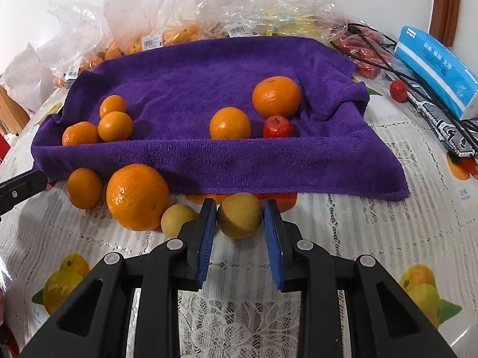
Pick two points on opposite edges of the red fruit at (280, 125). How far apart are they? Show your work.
Real size ~ 2.2 cm
Opposite edges: (263, 127), (292, 125)
Size in pixels = sqrt((292 - 263)**2 + (127 - 125)**2) = 29 px
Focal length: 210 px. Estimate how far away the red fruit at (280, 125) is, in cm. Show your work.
Distance = focal length * real size / size in pixels = 210 * 2.2 / 29 = 15.9 cm
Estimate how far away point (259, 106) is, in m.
0.173
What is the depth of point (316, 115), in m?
0.178
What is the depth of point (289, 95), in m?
0.164
